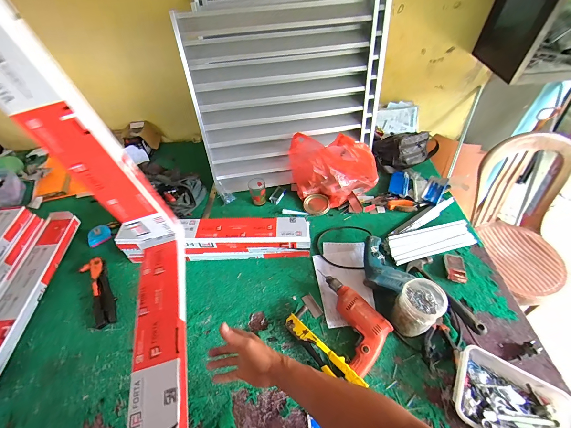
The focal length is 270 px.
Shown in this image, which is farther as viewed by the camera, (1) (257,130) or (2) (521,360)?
(1) (257,130)

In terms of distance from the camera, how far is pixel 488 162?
107.7cm

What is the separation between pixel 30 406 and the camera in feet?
2.162

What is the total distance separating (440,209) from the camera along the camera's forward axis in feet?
3.811

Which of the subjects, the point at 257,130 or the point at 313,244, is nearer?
the point at 313,244

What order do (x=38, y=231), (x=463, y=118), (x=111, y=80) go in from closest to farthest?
1. (x=38, y=231)
2. (x=111, y=80)
3. (x=463, y=118)

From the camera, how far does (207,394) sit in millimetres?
669

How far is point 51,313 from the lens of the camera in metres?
0.800

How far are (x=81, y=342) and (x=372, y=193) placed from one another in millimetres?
1094

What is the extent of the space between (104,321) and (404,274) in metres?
0.885

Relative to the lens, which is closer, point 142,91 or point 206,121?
point 206,121

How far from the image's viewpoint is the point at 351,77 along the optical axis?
0.948 meters

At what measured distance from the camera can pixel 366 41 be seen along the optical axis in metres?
0.865

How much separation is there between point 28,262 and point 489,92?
6.316ft

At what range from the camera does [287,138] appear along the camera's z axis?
103.0 centimetres

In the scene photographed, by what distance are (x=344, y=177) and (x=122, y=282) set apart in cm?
84.5

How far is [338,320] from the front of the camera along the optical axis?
0.775m

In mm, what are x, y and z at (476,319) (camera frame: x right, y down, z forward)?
(520, 287, 736)

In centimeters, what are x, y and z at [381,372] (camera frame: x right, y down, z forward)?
(24.3, 40.3, 68.5)

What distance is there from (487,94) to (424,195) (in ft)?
2.190

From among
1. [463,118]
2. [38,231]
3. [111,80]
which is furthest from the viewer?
[463,118]

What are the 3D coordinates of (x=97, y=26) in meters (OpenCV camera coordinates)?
(-0.719, -0.717, 1.029)

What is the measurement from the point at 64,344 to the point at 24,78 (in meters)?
0.735
